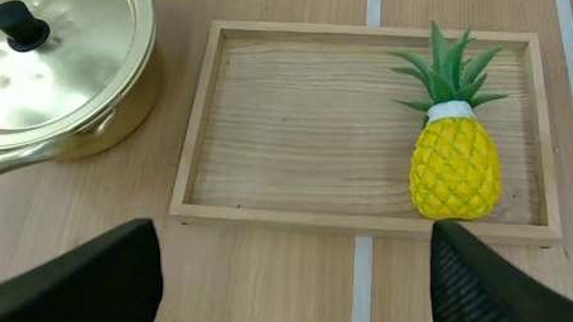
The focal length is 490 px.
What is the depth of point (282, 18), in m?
0.425
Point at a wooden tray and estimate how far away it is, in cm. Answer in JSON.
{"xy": [301, 140], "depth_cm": 36.6}
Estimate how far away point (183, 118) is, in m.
0.387
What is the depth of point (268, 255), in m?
0.339
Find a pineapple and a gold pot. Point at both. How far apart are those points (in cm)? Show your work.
Pineapple: pixel (454, 178), depth ≈ 29.2 cm
Gold pot: pixel (53, 68), depth ≈ 32.3 cm
Gap in the image plane ≈ 26.8 cm
Depth gap = 32.3 - 29.2 = 3.1 cm
Distance = √(gap in the image plane² + depth gap²) = √(26.8² + 3.1²) = 27.0 cm
